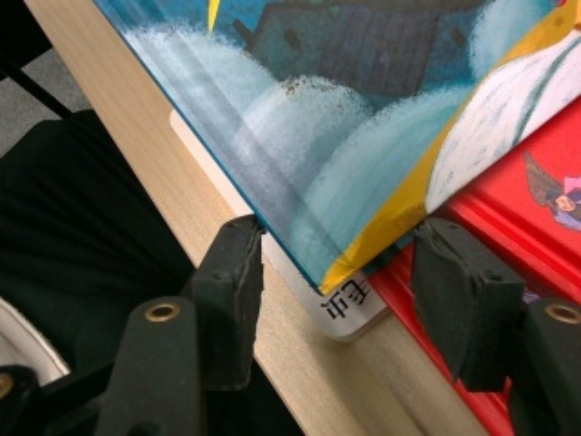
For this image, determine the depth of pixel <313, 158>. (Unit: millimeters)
It's about 93 millimeters away.

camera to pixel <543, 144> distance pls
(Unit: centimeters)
10.4 centimeters, roughly.

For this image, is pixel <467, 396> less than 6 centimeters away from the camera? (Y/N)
N

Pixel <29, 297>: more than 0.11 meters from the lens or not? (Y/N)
Y

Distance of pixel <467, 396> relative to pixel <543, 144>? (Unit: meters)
Roughly 0.069 meters in a straight line.

